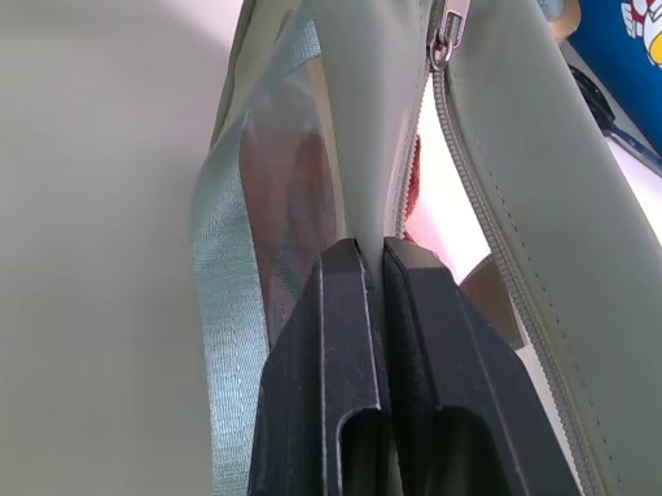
In camera coordinates, point (495,347) has a depth of 6.7 centimeters.
Given point (518,169) and point (652,18), the farther one from the lens is point (652,18).
Out of point (639,118) and point (630,273), the one further from the camera is point (639,118).
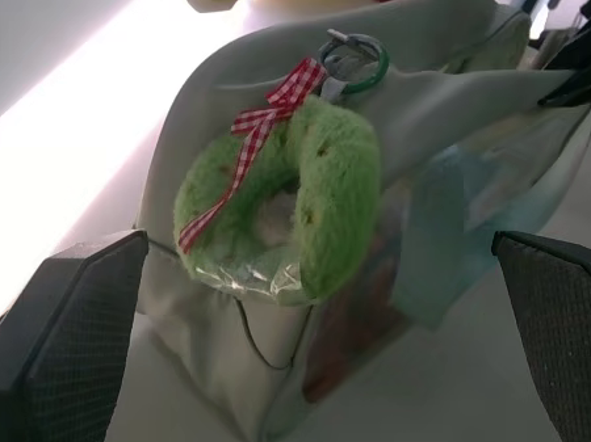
In camera coordinates, point (71,280) has a depth of 7.1 centimeters.
Given point (47,192) and point (309,281), the farther one from the lens is point (47,192).
Out of point (529,272) and point (20,151), the one further from the camera is point (20,151).
